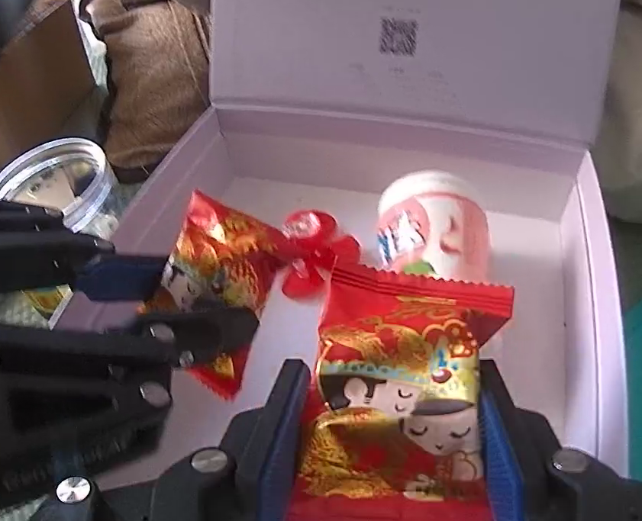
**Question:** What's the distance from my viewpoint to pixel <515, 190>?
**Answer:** 9.6 in

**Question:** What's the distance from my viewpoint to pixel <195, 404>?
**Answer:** 8.2 in

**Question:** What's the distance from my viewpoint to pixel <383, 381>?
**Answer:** 4.1 in

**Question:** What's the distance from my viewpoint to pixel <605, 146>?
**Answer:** 8.4 in

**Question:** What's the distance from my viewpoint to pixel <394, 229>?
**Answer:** 8.1 in

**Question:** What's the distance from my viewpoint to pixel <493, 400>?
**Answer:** 3.7 in

